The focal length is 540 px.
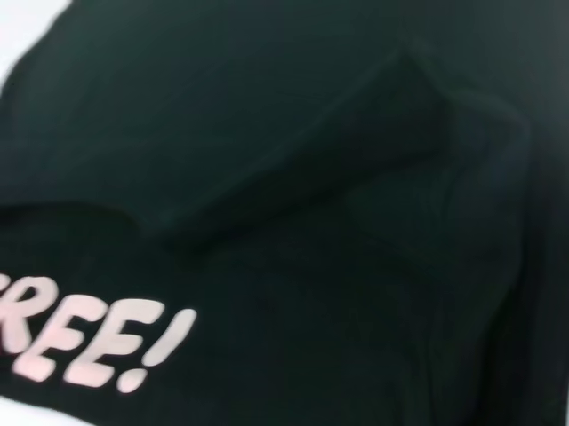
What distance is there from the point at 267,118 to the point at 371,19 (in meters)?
0.103

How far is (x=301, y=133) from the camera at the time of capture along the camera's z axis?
1.100ft

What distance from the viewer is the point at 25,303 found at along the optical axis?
34.6cm

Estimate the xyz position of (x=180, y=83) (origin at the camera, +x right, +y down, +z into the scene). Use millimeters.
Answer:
(-87, -105, 432)

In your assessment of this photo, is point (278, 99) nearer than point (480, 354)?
No

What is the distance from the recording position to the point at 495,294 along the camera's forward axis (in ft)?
0.743

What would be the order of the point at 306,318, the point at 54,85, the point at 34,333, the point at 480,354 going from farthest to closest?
the point at 54,85 → the point at 34,333 → the point at 306,318 → the point at 480,354

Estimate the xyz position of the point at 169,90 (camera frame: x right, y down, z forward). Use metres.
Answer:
(-0.096, -0.100, 0.433)

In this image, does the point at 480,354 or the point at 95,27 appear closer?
the point at 480,354

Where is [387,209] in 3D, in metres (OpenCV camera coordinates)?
(0.049, -0.003, 0.274)

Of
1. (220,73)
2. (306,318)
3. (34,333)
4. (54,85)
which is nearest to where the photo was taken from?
(306,318)

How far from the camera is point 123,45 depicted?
0.517 meters

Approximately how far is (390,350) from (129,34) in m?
0.427

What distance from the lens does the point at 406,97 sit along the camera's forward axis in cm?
31.7

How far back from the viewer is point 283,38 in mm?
410

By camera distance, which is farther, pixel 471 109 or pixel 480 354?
pixel 471 109

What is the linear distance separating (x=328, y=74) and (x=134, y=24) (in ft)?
0.874

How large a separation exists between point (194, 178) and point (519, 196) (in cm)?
19.7

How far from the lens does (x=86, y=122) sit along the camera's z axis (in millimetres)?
457

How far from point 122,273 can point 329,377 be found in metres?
0.154

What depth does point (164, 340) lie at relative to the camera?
282 millimetres

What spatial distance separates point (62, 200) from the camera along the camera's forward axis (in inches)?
15.75

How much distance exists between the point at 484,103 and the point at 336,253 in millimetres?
115
